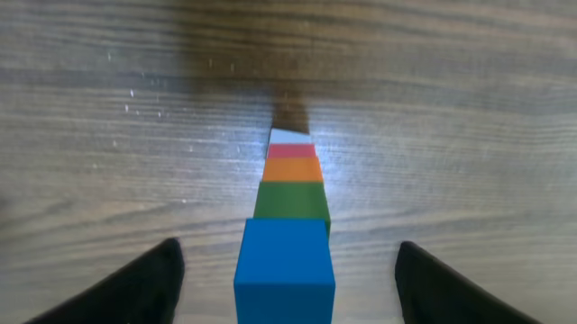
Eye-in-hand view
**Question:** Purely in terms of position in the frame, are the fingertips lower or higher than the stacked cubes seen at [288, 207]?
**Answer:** lower

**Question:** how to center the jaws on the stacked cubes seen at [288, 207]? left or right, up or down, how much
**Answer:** right: 0.0 centimetres and up: 1.2 centimetres

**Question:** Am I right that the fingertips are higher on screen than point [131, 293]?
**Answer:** yes

